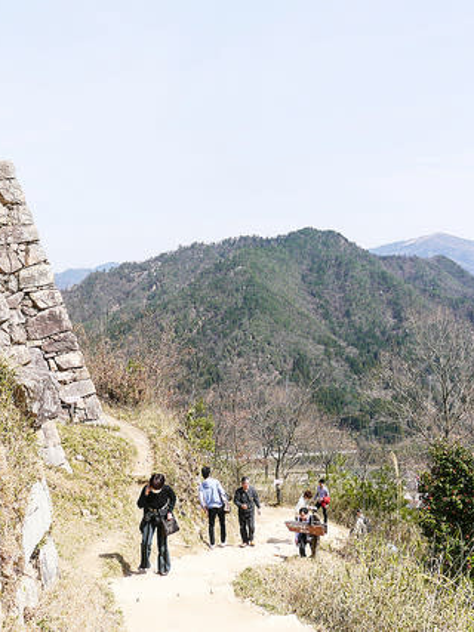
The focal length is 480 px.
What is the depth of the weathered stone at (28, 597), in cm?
391.2
